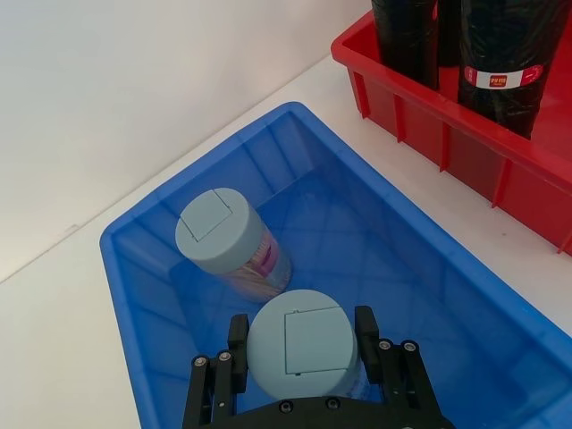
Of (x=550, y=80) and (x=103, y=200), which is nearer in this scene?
(x=550, y=80)

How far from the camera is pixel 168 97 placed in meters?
0.345

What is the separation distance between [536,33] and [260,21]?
0.840 ft

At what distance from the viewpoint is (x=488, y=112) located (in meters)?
0.195

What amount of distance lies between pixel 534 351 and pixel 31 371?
0.360m

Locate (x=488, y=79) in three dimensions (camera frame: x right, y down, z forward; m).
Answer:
(0.103, -0.067, 0.178)

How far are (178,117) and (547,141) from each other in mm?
324

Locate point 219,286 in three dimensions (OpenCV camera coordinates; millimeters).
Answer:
(-54, 61, 277)

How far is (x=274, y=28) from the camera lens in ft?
1.166

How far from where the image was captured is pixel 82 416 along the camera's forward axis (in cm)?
26.2

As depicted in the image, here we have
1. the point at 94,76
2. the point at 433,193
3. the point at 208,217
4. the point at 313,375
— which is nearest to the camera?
the point at 313,375

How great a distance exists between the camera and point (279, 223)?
292 mm

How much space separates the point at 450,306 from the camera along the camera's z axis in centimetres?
20.4

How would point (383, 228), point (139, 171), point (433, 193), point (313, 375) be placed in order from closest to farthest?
point (313, 375) → point (383, 228) → point (433, 193) → point (139, 171)

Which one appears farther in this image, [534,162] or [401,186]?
[401,186]

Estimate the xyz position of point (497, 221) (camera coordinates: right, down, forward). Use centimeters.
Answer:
(14.3, 0.8, 23.8)

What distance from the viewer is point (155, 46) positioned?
1.015 ft

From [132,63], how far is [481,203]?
307 mm

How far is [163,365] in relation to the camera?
0.196m

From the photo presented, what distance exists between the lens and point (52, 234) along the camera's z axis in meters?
0.372

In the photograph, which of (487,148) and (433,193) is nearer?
(487,148)

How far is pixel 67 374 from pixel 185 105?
0.263 m

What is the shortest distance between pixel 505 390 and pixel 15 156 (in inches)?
15.82
